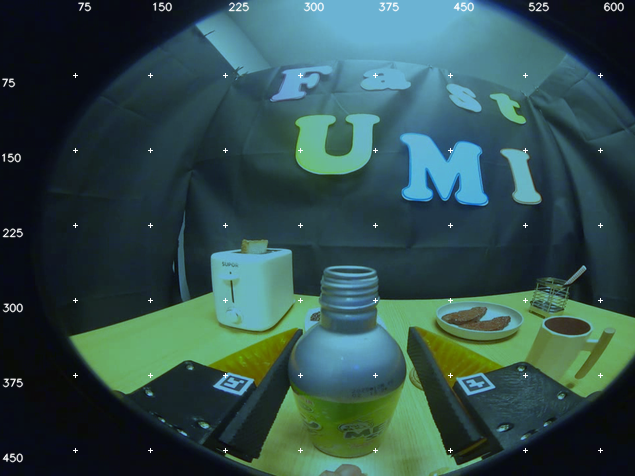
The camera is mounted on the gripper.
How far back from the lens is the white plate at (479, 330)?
25.7 centimetres
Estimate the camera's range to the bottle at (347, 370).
8.4 centimetres
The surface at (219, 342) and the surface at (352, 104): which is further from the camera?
the surface at (352, 104)
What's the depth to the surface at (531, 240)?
52.8 centimetres
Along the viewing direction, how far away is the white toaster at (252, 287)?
37.0 centimetres
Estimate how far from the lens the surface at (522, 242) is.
53.9 centimetres
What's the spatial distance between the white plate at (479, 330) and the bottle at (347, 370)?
32.7 centimetres
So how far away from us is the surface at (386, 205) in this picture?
65.5 centimetres
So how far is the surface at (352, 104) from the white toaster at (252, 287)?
83.2 centimetres
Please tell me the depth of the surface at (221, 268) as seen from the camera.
37.3 centimetres
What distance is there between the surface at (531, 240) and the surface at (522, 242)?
5.5 centimetres
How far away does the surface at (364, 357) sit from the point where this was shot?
8.9 centimetres
